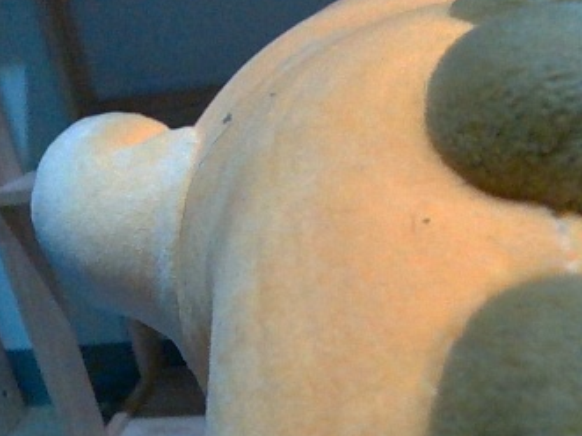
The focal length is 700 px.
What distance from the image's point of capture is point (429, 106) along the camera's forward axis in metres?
0.066

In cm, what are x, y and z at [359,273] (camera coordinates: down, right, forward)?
(0.5, 0.6, 6.2)

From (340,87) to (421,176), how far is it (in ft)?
0.056

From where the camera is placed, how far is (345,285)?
0.062 metres

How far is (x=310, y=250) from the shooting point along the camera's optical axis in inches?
2.62

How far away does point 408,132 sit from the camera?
6.7 centimetres

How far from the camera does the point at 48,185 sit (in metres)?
0.144

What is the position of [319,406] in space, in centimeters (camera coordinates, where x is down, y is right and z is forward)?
(1.6, 0.2, 5.9)

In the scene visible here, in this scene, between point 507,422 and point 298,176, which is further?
point 298,176

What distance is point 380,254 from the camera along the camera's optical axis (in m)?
0.061

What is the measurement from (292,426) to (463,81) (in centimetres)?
3.4

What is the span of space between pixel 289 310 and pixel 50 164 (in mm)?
96

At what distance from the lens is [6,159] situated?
0.750 metres

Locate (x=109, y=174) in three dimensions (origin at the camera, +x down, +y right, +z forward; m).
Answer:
(-0.008, -0.034, 0.138)

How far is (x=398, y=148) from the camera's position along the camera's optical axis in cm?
6.7

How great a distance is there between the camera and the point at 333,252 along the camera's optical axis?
6.5 cm

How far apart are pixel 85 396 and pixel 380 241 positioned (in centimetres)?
85.4
